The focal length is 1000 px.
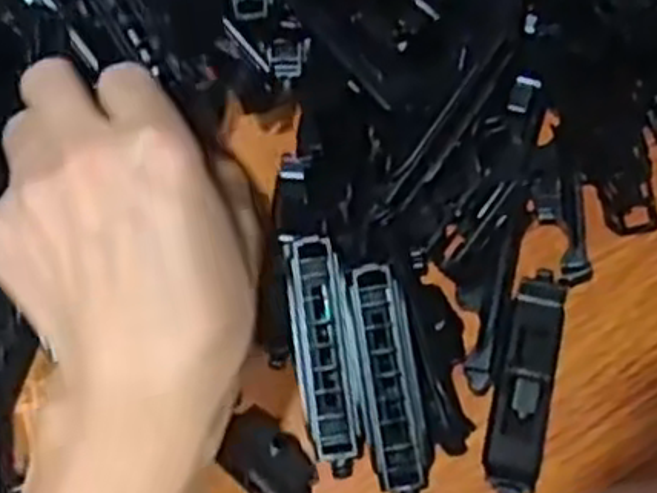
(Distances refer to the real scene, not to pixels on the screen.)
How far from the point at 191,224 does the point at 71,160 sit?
1.50 inches

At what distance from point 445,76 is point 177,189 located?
0.365 feet

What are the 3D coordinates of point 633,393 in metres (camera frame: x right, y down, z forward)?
(0.106, 0.051, 0.346)

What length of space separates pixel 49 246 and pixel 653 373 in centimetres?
20.7

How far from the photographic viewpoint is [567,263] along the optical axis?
13.94 inches

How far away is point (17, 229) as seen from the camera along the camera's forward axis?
28.9 cm

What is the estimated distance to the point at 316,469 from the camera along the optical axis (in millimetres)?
341

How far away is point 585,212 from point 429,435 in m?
0.105

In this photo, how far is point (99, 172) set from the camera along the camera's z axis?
28.4 cm

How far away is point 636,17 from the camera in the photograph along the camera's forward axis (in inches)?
14.23

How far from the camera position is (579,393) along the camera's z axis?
34.6 centimetres

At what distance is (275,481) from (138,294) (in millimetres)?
85

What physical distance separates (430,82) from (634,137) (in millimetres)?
85

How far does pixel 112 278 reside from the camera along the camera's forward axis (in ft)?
0.932

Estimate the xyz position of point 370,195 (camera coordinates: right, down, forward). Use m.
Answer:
(0.015, -0.018, 0.357)

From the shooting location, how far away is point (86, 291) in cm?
28.4

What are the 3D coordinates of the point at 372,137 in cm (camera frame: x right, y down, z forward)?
(1.6, -3.9, 35.9)

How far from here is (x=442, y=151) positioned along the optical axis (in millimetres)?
350
